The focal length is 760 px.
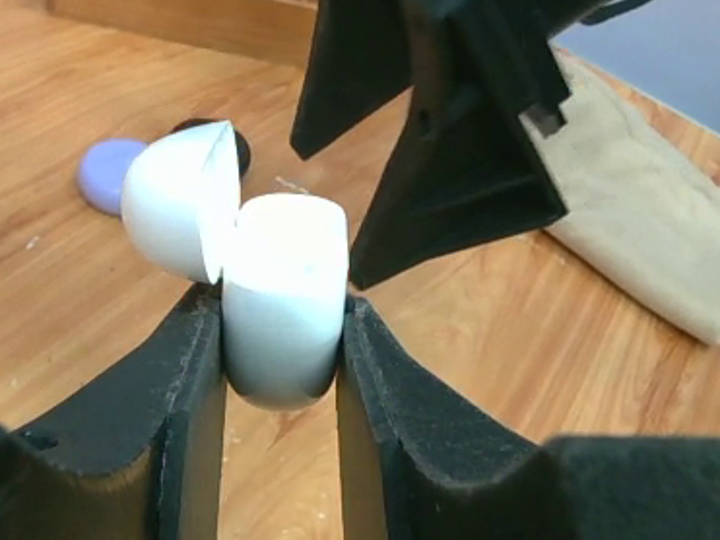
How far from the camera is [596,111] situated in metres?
0.516

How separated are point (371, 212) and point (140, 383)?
0.589 ft

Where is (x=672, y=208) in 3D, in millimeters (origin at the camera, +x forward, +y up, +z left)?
(515, 41, -204)

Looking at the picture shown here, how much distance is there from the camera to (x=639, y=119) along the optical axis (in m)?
0.567

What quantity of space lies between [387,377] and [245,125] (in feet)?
1.300

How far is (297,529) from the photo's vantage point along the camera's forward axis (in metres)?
0.305

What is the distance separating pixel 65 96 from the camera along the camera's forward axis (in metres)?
0.436

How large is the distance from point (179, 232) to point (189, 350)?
0.020 metres

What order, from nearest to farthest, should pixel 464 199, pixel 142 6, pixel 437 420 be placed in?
pixel 437 420
pixel 464 199
pixel 142 6

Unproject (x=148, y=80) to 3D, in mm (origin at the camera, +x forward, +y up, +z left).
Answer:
(473, 122, 137)

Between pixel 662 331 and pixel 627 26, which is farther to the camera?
pixel 627 26

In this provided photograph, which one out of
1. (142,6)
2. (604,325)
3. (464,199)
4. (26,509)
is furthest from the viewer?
(142,6)

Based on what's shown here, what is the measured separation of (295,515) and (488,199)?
14.6 centimetres

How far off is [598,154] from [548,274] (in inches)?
3.97

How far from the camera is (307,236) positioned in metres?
0.123

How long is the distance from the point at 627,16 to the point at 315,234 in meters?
0.728

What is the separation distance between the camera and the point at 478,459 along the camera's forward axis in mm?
74

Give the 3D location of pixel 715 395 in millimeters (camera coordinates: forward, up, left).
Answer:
(442, -68, -194)

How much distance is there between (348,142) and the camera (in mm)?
497

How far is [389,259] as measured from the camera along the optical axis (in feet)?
0.917

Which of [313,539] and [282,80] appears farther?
[282,80]

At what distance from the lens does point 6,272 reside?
1.106 ft

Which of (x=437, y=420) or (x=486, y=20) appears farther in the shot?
(x=486, y=20)
